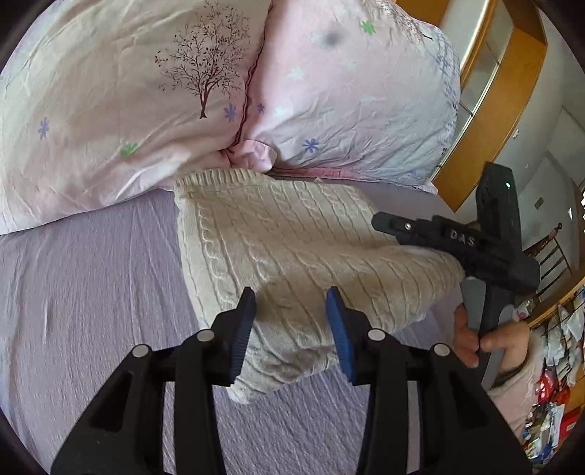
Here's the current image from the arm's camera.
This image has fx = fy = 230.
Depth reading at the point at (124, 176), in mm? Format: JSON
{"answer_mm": 194}
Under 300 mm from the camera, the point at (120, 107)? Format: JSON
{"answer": true}
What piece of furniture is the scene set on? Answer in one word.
Bed
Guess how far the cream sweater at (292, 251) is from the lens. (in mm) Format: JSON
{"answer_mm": 163}
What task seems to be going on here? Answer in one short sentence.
Someone seems to be folding or arranging a piece of fabric with grippers.
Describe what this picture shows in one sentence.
A cream, textured cloth item lies on a greyish-purple sheet in front of pale patterned pillows, with black gripper fingers in the foreground and a hand holding another black gripper on the right, near a wood-framed mirror.
